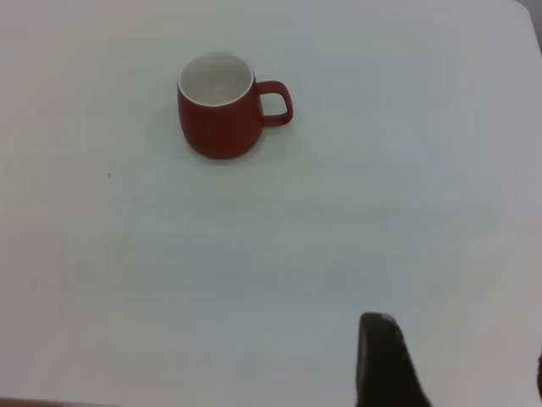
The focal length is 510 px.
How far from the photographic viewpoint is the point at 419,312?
1.563 feet

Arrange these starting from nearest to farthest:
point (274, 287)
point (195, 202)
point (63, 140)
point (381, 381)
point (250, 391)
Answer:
1. point (381, 381)
2. point (250, 391)
3. point (274, 287)
4. point (195, 202)
5. point (63, 140)

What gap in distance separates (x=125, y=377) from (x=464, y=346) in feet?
0.985

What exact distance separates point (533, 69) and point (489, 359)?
0.362 meters

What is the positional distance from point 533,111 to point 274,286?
1.175 feet

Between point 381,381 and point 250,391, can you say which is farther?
point 250,391

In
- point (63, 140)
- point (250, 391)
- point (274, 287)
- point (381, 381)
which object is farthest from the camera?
point (63, 140)

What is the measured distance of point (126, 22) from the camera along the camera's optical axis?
696 millimetres

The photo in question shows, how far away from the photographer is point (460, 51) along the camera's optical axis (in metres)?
0.639

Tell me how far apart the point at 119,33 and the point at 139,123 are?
158 mm

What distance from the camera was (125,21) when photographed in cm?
69.6

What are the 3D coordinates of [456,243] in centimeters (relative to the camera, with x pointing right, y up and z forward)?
(18.7, -3.5, 51.0)

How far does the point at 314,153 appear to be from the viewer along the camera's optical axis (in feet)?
1.883

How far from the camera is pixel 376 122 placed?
59.1 centimetres

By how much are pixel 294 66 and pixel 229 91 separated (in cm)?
11.2

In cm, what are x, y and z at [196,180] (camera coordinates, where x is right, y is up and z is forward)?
(-7.7, 3.0, 56.3)

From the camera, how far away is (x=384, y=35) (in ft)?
2.165

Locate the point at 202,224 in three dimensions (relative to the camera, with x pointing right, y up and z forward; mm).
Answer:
(-66, -17, 535)

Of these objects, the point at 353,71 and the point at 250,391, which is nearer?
the point at 250,391

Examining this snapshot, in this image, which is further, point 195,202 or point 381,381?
point 195,202

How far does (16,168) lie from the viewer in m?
0.584

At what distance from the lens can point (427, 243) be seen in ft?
1.678

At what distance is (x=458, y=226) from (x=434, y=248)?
0.118ft
